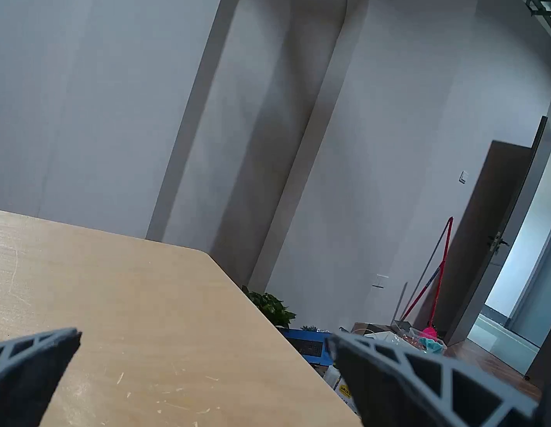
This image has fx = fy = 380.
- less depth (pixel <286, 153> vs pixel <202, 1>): pixel <202, 1>
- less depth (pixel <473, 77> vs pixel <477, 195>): pixel <473, 77>
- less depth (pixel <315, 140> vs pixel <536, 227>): pixel <315, 140>
